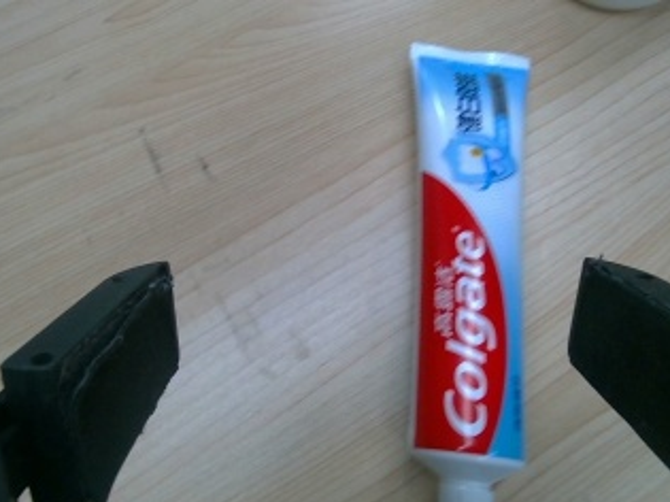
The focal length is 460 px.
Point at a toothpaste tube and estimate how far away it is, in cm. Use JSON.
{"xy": [471, 84], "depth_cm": 21.2}
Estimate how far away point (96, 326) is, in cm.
6.9
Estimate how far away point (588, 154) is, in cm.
21.3
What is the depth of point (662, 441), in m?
0.08
